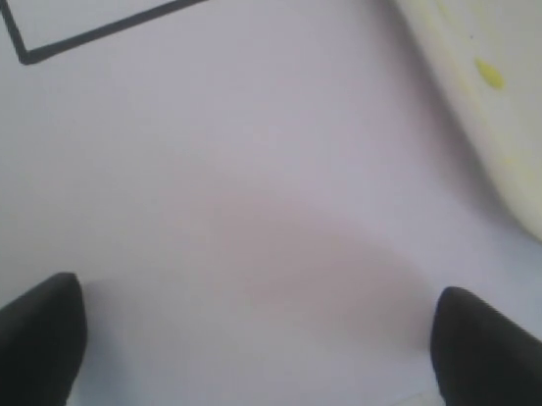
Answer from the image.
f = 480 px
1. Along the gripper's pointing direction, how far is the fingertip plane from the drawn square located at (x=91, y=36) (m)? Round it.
0.04 metres ahead.
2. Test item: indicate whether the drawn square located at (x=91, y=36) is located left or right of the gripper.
From what I can see, left.
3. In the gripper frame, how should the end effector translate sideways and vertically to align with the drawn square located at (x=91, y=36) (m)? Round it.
It's 0.05 metres left and 0.07 metres up in the gripper's frame.
